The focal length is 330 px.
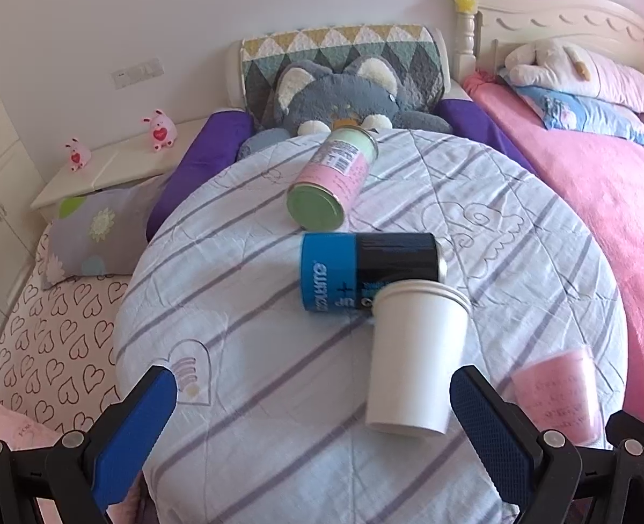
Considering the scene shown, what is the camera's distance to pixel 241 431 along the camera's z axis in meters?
0.219

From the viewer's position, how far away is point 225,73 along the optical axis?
97.7 centimetres

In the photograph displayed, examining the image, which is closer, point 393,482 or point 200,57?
point 393,482

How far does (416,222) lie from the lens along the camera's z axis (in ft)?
1.150

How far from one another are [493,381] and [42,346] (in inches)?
48.60

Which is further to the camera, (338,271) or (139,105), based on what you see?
(139,105)

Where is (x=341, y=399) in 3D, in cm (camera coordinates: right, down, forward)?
(1.5, 10.2, 23.2)

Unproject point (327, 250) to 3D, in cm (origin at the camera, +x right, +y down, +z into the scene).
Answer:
(0.4, -0.9, 25.3)

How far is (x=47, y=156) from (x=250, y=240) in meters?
1.845

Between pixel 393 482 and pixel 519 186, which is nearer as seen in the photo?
pixel 393 482

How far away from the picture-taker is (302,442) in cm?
21.1

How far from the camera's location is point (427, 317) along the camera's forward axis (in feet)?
0.664

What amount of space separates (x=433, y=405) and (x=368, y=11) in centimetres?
126.4

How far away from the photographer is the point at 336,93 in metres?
0.874

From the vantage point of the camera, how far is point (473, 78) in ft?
3.369

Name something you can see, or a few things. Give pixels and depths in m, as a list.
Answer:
- white paper cup [412,360]: 0.193 m
- blue can [367,269]: 0.245 m
- striped quilt mound [265,296]: 0.303 m

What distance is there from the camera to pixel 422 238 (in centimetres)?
25.5

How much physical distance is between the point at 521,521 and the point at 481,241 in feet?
1.042
